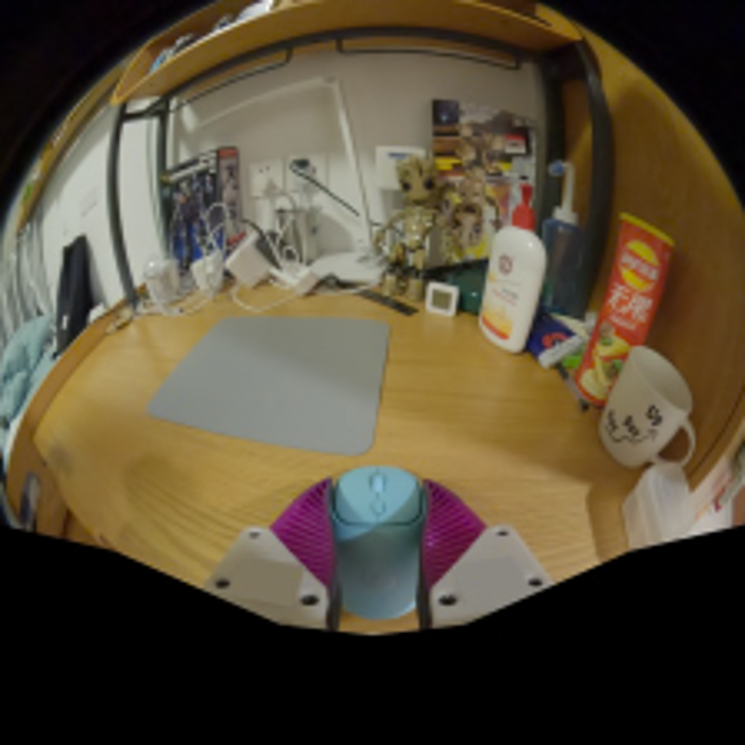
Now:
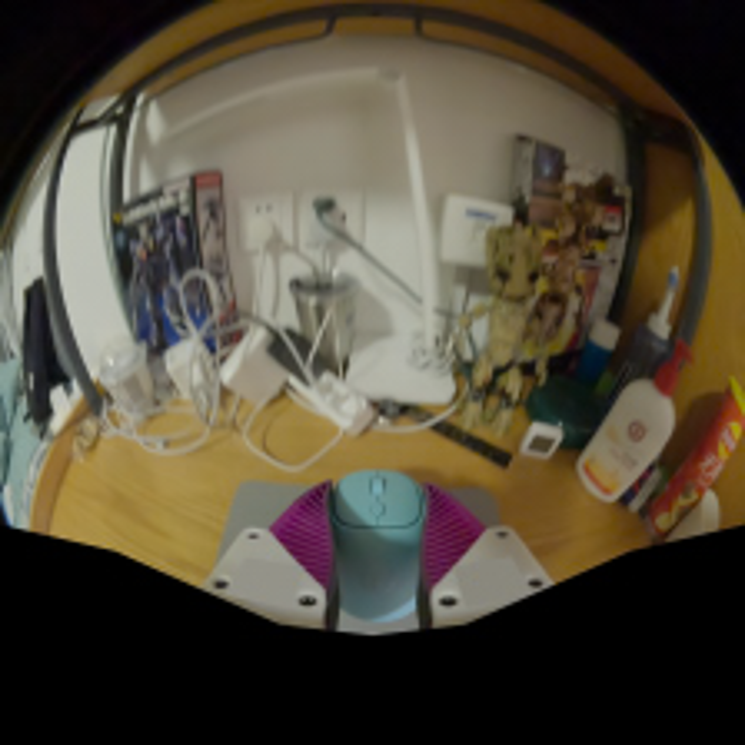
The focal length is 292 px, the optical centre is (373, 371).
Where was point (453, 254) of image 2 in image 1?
[382, 183]
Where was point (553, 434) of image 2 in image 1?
[449, 290]
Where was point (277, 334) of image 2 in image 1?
[262, 234]
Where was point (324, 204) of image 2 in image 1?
[300, 162]
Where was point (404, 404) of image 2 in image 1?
[344, 281]
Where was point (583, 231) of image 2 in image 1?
[484, 155]
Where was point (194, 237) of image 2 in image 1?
[218, 187]
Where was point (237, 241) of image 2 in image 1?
[247, 191]
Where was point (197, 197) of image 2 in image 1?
[220, 163]
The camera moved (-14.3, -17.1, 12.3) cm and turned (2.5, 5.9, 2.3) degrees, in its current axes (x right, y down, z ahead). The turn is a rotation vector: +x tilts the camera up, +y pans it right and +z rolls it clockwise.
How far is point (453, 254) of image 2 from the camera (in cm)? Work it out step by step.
In image 1: (382, 183)
Lens distortion: too large to triangulate
Depth by eye: about 33.7 cm
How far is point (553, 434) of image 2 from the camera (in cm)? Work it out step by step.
In image 1: (449, 290)
Lens distortion: too large to triangulate
Depth by eye: about 27.6 cm
